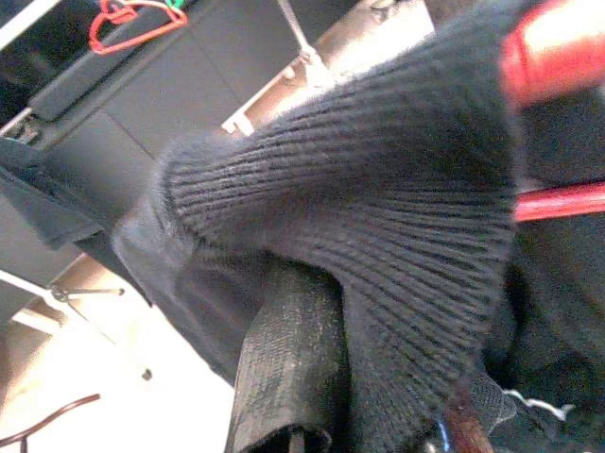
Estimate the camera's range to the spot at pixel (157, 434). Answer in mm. 956 millimeters from the camera.
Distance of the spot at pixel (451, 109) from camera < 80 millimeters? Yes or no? yes
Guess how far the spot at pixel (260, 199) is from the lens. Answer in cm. That's 6.5 centimeters.
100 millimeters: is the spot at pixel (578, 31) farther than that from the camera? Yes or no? no
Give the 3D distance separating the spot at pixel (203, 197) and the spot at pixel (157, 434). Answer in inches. I get 43.1 inches.
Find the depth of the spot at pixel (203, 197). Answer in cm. The spot at pixel (203, 197) sits about 7.0 centimeters away.
